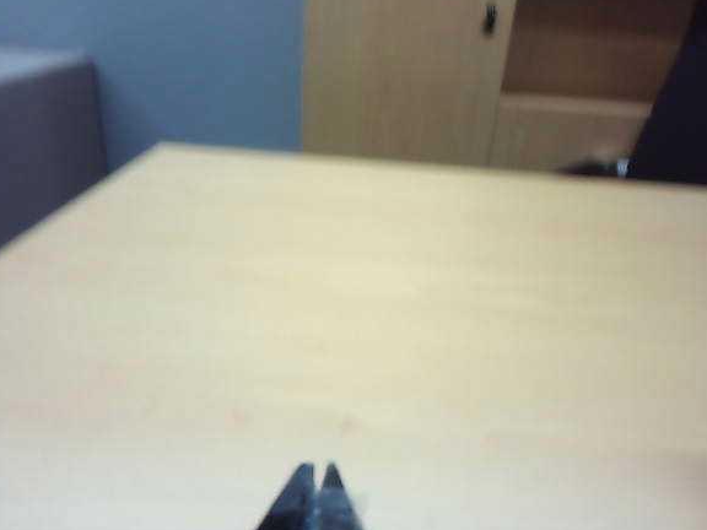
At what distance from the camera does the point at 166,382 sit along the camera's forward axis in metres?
0.40

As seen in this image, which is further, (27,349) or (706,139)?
(706,139)

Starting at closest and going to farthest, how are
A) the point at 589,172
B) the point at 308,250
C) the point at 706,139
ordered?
the point at 308,250 → the point at 706,139 → the point at 589,172

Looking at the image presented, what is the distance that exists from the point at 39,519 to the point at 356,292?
30.8cm

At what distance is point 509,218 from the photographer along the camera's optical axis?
0.73m

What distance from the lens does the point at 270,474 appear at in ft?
1.08

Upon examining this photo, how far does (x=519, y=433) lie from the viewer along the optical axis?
0.37 metres

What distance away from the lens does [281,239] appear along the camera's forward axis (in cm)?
63.3

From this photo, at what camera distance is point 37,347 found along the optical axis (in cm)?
42.9

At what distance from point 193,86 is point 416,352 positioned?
1918 mm

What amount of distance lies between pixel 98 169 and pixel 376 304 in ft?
6.74

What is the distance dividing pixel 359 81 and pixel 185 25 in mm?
850

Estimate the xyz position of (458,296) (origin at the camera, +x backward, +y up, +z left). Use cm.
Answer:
(-53.5, -3.0, -10.1)

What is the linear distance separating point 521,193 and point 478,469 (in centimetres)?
57.0

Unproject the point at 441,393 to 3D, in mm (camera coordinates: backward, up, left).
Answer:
(-402, -93, -64)

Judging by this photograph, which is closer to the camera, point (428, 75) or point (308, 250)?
point (308, 250)

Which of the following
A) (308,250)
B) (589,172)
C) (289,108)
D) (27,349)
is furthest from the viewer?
(289,108)

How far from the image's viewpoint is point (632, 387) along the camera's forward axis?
0.42 metres

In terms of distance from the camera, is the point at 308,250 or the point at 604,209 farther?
the point at 604,209

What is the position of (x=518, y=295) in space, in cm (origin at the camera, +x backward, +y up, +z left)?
(-54.3, -3.0, -16.2)

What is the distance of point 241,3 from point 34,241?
1.62 metres

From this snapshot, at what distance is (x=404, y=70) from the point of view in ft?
4.90

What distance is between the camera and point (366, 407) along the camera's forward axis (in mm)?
384
